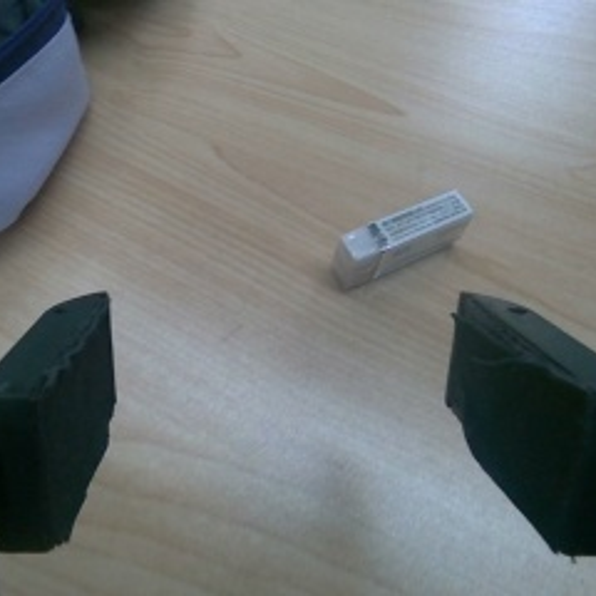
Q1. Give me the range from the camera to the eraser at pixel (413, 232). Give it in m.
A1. 0.162

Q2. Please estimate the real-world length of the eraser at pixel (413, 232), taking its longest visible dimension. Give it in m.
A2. 0.044

